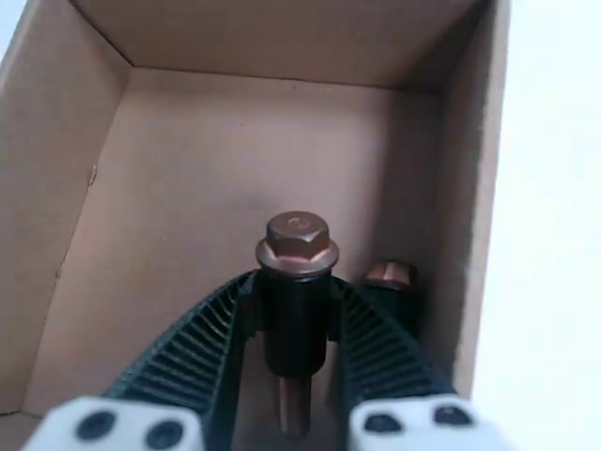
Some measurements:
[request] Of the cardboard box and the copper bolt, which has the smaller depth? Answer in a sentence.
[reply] Pretty sure it's the copper bolt.
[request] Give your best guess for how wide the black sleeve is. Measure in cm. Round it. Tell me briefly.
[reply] Something like 2 centimeters.
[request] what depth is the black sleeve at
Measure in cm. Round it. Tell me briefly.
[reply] 12 centimeters from the camera.
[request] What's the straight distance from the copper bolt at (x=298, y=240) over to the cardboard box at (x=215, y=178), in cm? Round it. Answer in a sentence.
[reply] That's roughly 7 centimeters.
